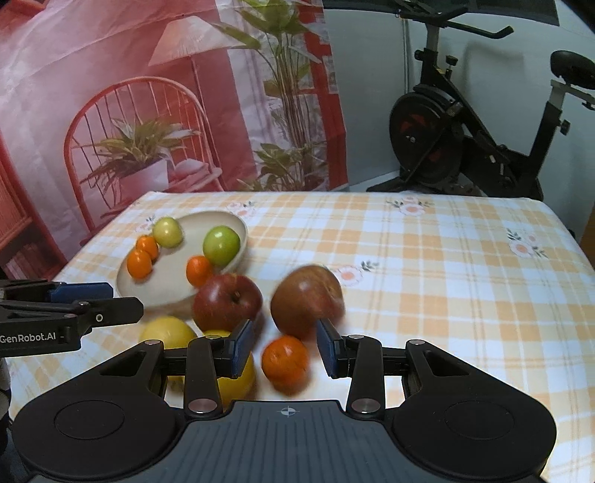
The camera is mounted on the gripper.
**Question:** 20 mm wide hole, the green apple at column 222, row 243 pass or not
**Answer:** nope

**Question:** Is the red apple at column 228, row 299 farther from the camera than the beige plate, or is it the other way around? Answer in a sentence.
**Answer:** The beige plate is the more distant one.

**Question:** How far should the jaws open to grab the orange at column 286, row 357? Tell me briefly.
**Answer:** About 38 mm.

